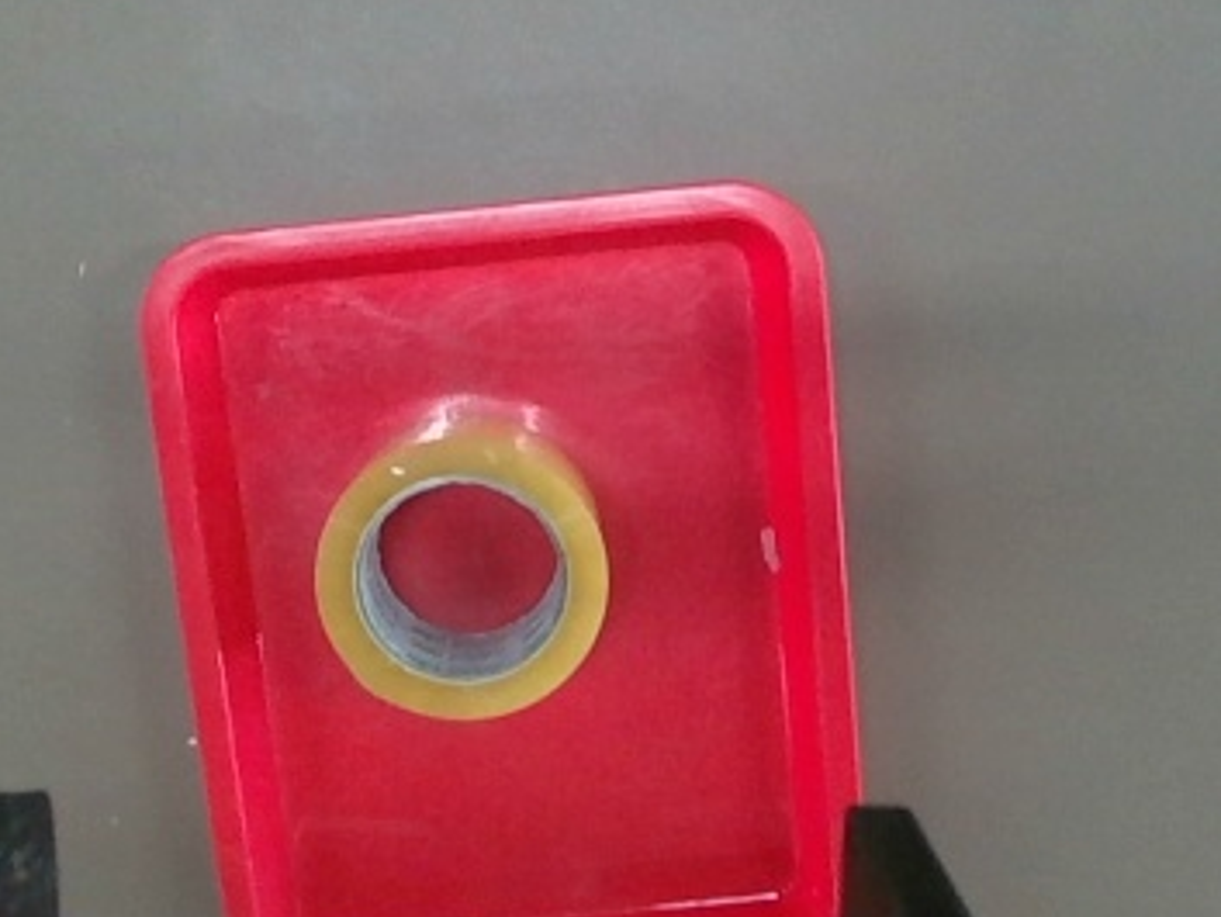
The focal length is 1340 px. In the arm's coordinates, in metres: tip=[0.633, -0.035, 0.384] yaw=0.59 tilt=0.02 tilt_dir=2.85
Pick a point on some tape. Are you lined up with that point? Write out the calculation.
Tape: pixel (413, 662)
Where the gripper would land: (525, 396)
Offset right in the image ≈ -0.045 m
Offset up in the image ≈ -0.098 m
Image right, in the arm's axes = (cos(yaw), sin(yaw)) = (cos(0.59), sin(0.59)) = (0.831, 0.556)
Image up, in the arm's axes = (-sin(yaw), cos(yaw)) = (-0.556, 0.831)
Move = offset right × image right + offset up × image up = -0.045 × (0.831, 0.556) + (-0.098) × (-0.556, 0.831) = (0.017, -0.106) m
Goal = tip + move = (0.633, -0.035) + (0.017, -0.106) = (0.650, -0.141) m
Length of the move = √(0.017² + (-0.106)²) = 0.107 m
Lined up (within 0.02 m)? 0.107 ≥ 0.02, so no
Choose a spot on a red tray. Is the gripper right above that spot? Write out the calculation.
Red tray: pixel (613, 842)
Where the gripper would land: (525, 396)
Offset right in the image ≈ 0.035 m
Offset up in the image ≈ -0.196 m
Image right, in the arm's axes = (cos(yaw), sin(yaw)) = (cos(0.59), sin(0.59)) = (0.831, 0.556)
Image up, in the arm's axes = (-sin(yaw), cos(yaw)) = (-0.556, 0.831)
Move = offset right × image right + offset up × image up = 0.035 × (0.831, 0.556) + (-0.196) × (-0.556, 0.831) = (0.138, -0.143) m
Goal = tip + move = (0.633, -0.035) + (0.138, -0.143) = (0.771, -0.178) m
Length of the move = √(0.138² + (-0.143)²) = 0.199 m
Lined up (within 0.02 m)? 0.199 ≥ 0.02, so no
